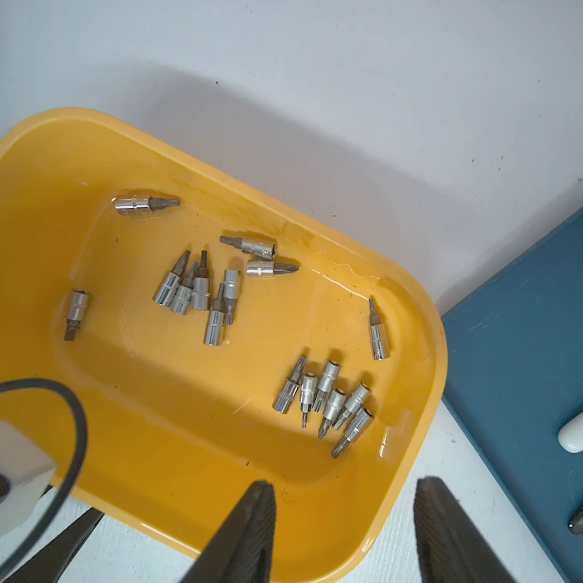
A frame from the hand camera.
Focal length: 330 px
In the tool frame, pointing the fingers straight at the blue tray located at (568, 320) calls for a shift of 17 centimetres right and 2 centimetres down.
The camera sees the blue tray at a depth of 22 centimetres.
